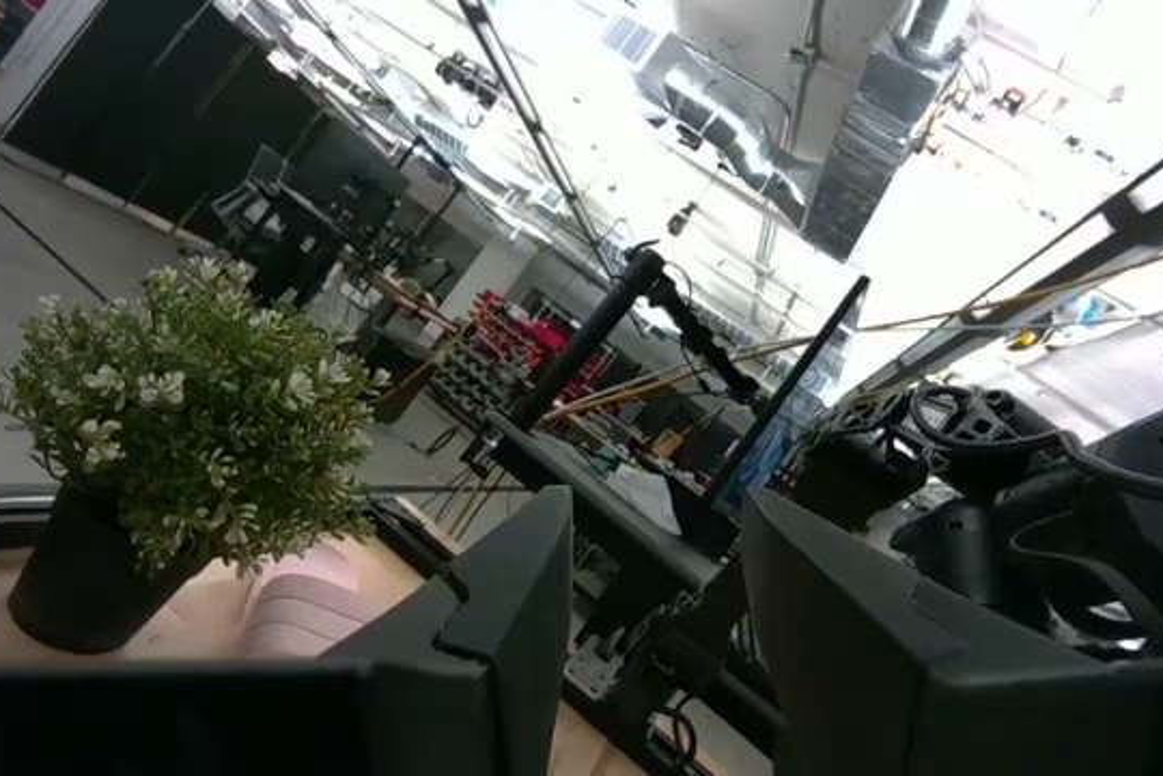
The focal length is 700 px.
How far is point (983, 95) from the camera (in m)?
2.67
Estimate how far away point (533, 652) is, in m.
0.07
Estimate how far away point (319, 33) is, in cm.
437.3
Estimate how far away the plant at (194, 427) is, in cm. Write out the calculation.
True size ≈ 13.7 cm
Opposite edges: (121, 522), (287, 309)
Size in the image = √((287 − 121)² + (522 − 309)²) = 270 px
Distance = focal length × true size ÷ size in the image = 700 × 13.7 ÷ 270 = 35.5 cm
